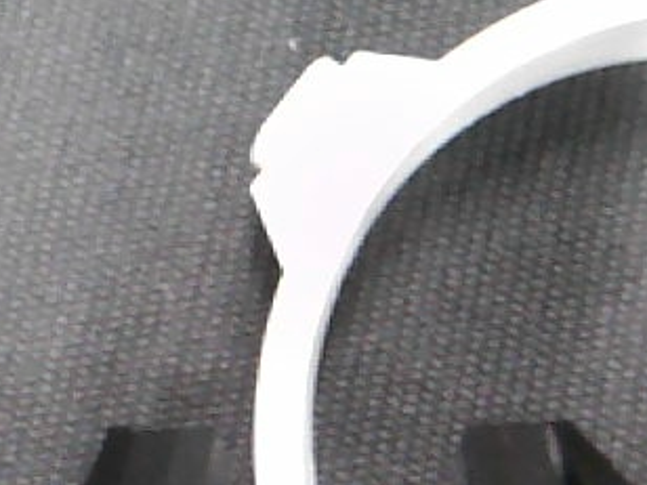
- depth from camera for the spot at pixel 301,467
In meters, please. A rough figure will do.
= 0.13
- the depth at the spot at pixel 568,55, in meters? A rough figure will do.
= 0.14
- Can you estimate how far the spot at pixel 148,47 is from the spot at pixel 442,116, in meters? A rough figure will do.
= 0.05
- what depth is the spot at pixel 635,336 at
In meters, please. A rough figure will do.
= 0.15
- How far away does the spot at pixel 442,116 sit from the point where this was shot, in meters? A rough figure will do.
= 0.13
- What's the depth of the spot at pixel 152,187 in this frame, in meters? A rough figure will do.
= 0.15
